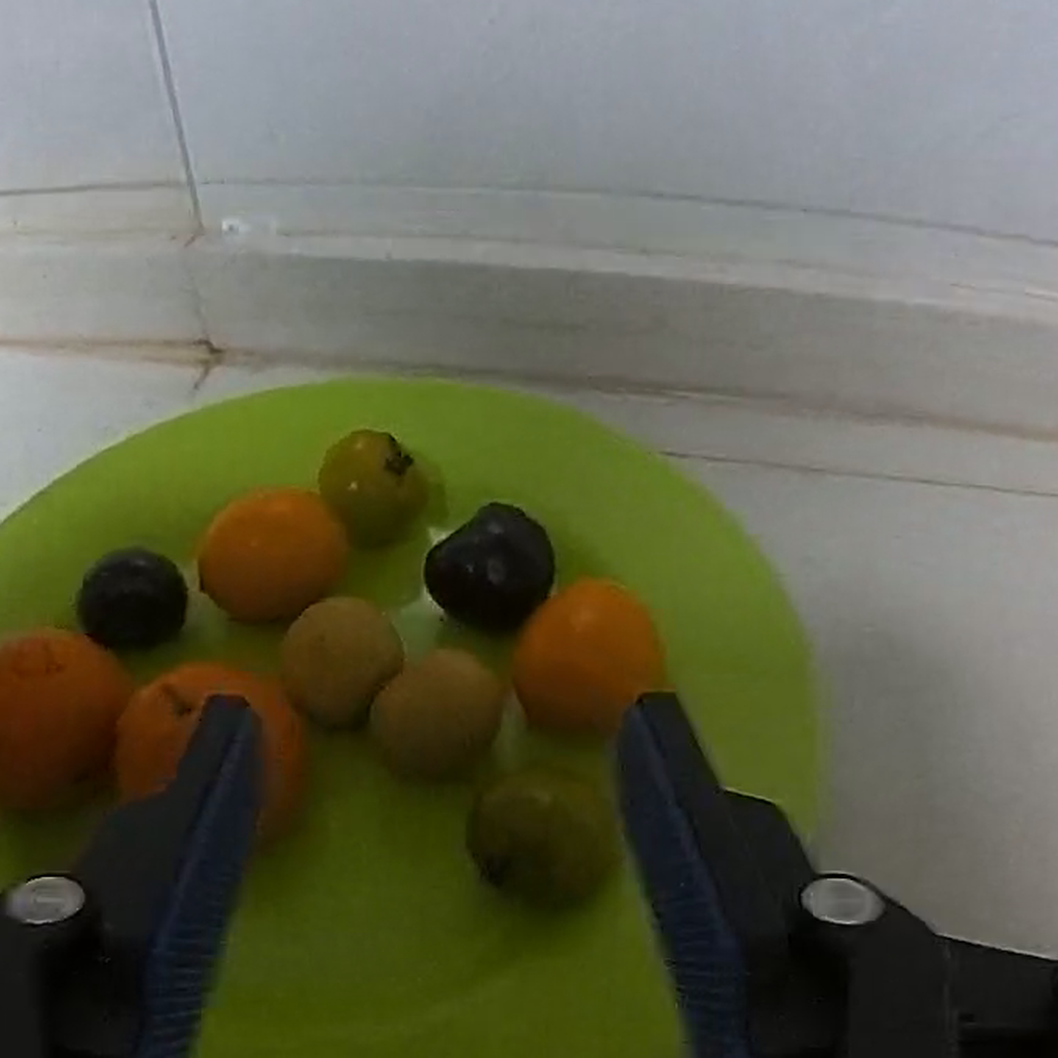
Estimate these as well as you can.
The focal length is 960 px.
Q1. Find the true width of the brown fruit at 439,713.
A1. 0.026 m

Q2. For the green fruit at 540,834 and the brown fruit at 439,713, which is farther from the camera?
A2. the brown fruit

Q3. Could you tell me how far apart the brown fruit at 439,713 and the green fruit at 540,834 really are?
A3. 0.036 m

